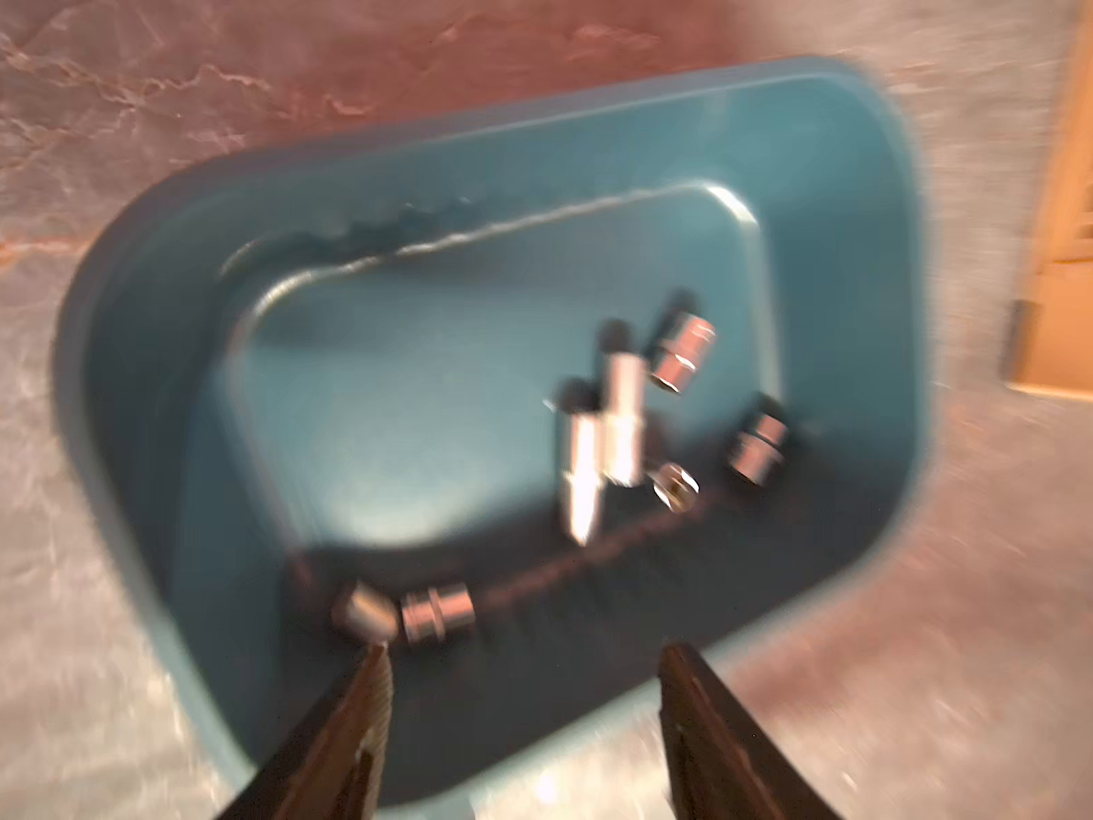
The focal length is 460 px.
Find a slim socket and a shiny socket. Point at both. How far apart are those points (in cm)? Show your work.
Slim socket: pixel (581, 448), depth ≈ 18.1 cm
Shiny socket: pixel (682, 351), depth ≈ 18.8 cm
Offset in the image plane ≈ 5.6 cm
Depth offset = 18.8 − 18.1 = 0.7 cm
Total distance = √(offset in the image plane² + depth offset²) = √(5.6² + 0.7²) = 5.6 cm
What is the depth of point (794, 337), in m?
0.21
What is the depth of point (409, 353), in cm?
16.8
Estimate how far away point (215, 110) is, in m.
0.14
